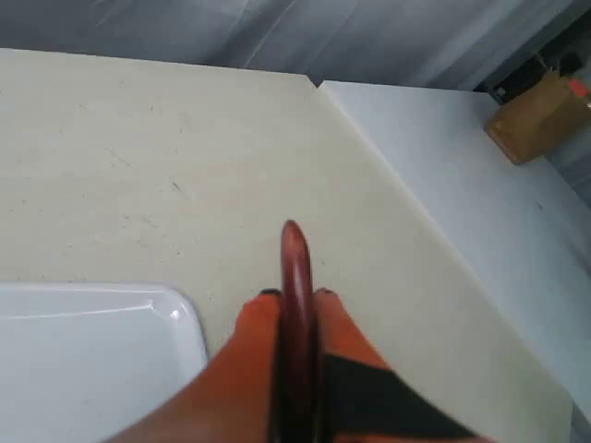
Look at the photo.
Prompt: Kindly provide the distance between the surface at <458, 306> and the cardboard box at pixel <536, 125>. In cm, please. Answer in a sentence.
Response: I'd say 85.5 cm.

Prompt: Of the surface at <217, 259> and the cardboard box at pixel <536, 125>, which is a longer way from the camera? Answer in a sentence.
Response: The cardboard box at pixel <536, 125>, it's more distant.

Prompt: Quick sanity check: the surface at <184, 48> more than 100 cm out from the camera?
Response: no

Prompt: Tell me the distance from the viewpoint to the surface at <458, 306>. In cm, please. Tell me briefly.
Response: Roughly 62.9 cm.

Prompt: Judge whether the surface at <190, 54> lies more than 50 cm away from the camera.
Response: yes

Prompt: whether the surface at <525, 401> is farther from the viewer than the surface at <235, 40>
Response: no

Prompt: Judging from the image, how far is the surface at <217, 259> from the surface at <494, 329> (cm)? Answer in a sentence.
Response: It's about 45.5 cm.

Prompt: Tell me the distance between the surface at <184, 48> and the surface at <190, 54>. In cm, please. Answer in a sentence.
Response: That's roughly 2.1 cm.

